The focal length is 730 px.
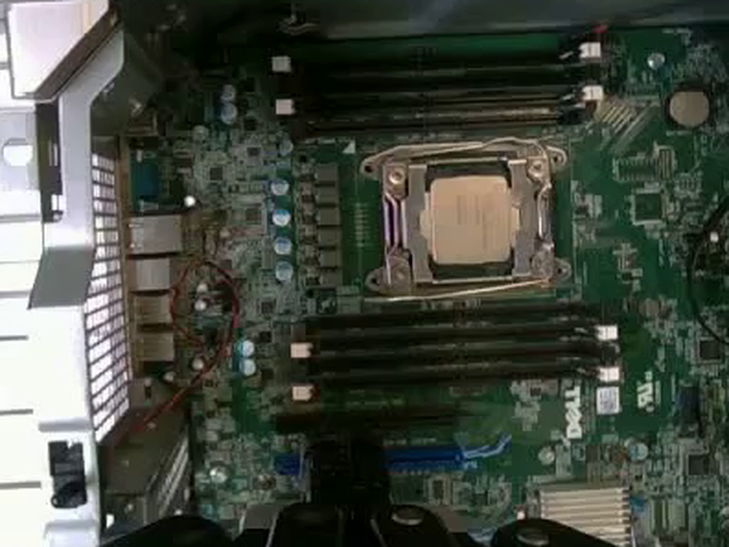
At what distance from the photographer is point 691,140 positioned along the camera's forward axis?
0.373 meters

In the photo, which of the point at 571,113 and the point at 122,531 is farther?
the point at 571,113

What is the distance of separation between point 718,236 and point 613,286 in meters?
0.057

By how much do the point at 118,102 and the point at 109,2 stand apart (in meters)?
0.060

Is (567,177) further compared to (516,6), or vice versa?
(567,177)

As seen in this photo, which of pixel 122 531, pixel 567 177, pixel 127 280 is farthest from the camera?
pixel 567 177

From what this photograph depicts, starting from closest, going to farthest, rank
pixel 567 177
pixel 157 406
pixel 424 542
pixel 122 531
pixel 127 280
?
pixel 424 542 → pixel 122 531 → pixel 127 280 → pixel 157 406 → pixel 567 177

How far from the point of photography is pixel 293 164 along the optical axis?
354mm

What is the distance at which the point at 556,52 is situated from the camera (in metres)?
0.361

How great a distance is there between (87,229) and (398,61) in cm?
19.5

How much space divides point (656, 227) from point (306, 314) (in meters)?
0.179

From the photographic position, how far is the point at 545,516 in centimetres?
38.3

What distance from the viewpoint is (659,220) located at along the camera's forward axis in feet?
1.229

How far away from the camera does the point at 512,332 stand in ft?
1.207

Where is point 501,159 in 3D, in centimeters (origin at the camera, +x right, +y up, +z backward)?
(6.6, 5.6, -36.0)

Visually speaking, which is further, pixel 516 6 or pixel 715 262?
pixel 715 262

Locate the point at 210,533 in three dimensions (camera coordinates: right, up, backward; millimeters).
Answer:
(-22, -36, -101)

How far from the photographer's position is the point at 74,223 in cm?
21.6

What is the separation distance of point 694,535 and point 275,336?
0.235 metres

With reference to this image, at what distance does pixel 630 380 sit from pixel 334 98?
0.204 m

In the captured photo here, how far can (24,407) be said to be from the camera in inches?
14.32

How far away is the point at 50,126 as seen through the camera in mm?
215

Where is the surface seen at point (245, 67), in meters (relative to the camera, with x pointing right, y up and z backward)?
(-0.058, 0.101, -0.349)
